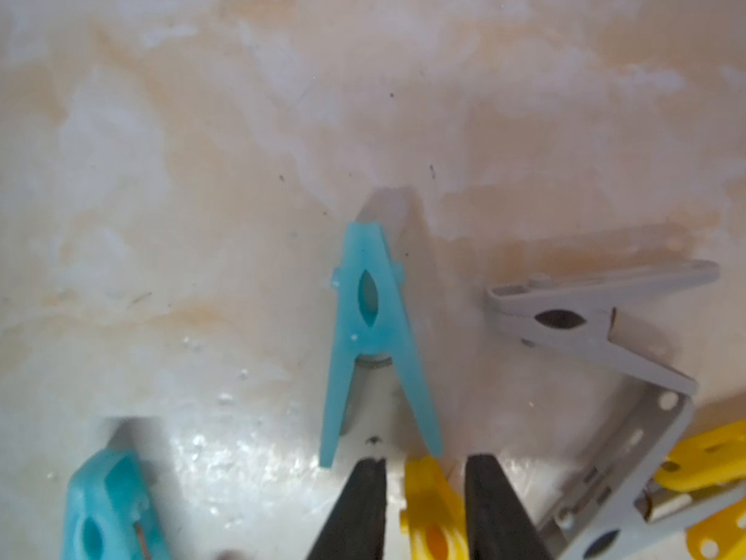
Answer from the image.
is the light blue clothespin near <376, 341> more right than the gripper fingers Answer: No
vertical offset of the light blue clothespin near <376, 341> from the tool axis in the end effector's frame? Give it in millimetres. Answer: It's 30 mm up in the gripper's frame.
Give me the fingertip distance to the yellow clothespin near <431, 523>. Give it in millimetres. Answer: About 12 mm.
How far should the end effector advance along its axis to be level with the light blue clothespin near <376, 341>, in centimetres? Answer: About 1.5 cm, forward only.
